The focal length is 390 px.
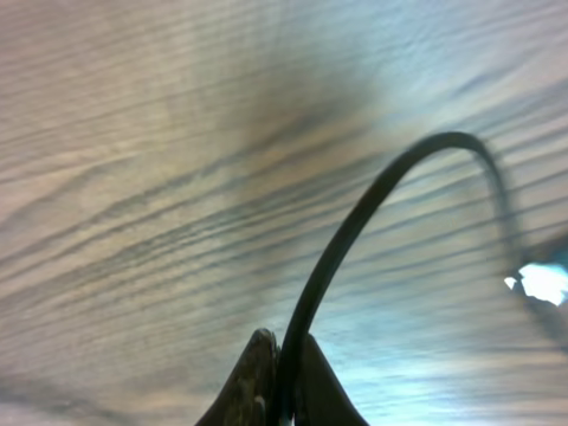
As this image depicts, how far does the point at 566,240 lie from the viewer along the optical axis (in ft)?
0.52

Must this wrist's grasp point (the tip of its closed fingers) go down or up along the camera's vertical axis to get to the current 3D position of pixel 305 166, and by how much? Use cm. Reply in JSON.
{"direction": "up", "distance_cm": 5.5}

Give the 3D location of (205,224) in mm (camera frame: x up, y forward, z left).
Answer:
(-5, 177, 36)

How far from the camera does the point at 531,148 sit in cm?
15.2

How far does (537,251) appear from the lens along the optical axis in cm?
16.1

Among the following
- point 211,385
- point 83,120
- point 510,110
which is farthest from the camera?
point 211,385

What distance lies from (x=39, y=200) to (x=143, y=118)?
0.07 meters

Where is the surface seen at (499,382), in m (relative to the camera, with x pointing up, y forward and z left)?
(-0.080, 0.177, -0.102)

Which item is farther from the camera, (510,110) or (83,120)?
(83,120)

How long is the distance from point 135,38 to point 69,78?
0.117ft

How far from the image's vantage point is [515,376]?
17.6cm

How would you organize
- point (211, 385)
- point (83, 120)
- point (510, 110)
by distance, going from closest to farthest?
point (510, 110) < point (83, 120) < point (211, 385)

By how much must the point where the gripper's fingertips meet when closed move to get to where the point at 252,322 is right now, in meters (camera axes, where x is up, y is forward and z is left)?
(-0.018, 0.091, 0.017)

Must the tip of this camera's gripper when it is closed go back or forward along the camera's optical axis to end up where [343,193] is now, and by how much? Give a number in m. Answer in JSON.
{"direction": "forward", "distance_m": 0.071}

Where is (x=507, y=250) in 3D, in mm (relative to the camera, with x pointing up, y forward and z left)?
(-16, 162, -96)

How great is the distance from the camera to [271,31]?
0.15 metres

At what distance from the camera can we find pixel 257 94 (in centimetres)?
16.0

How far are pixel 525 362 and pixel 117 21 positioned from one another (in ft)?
0.77

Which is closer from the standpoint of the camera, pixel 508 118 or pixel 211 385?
pixel 508 118

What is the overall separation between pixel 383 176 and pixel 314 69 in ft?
0.17

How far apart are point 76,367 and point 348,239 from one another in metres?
0.16

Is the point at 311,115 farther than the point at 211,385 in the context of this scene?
No

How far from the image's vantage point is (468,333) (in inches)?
6.83

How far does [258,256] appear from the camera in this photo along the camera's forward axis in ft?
0.58

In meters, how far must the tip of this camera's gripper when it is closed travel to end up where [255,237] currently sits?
0.09

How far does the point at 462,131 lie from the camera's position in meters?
0.15

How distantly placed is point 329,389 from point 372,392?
0.14 meters
